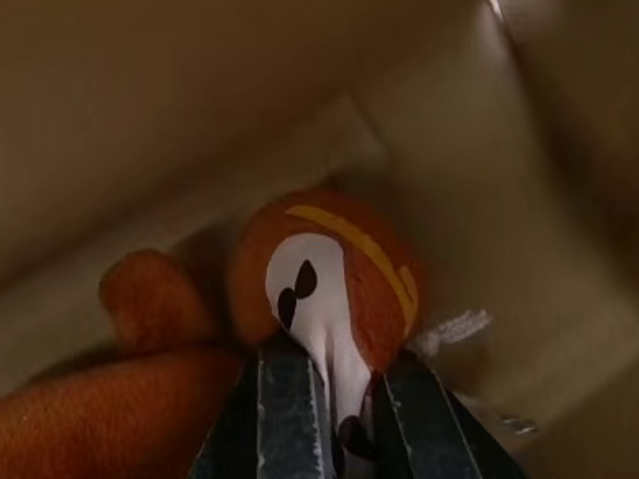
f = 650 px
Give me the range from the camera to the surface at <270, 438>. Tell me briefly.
Roughly 2.7 in from the viewpoint.
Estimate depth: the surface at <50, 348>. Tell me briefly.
Somewhere near 4.7 in.
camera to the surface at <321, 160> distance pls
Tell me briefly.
5.2 in from the camera.
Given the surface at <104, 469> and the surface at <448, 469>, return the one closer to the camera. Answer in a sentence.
It's the surface at <448, 469>.
